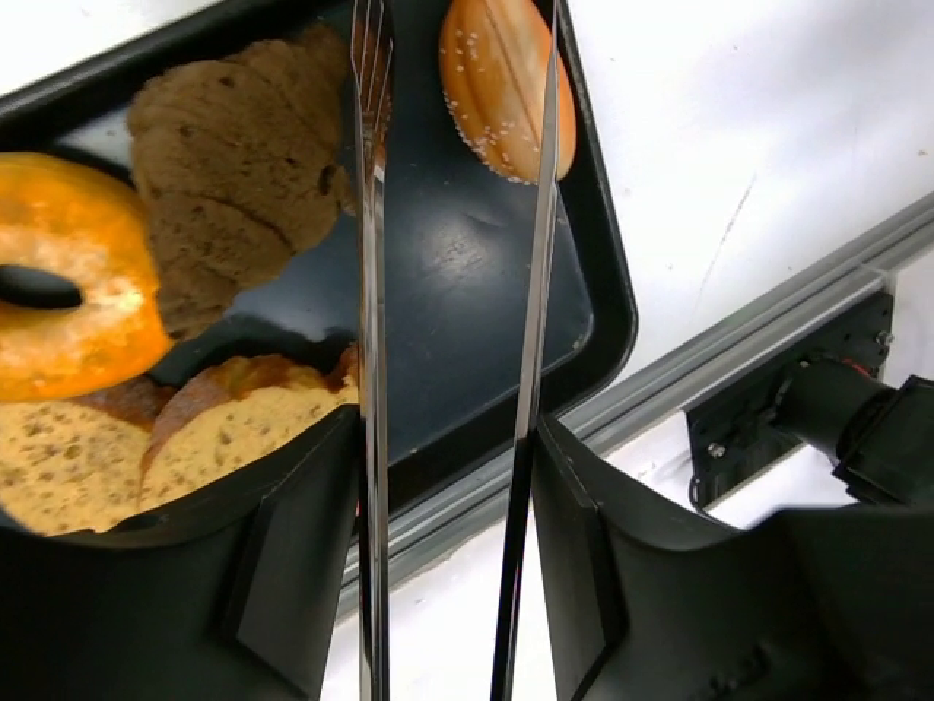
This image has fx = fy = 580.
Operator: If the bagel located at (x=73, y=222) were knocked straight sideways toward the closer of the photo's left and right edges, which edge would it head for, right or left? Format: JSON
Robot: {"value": "left"}
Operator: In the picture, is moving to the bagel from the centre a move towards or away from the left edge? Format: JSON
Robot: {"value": "towards"}
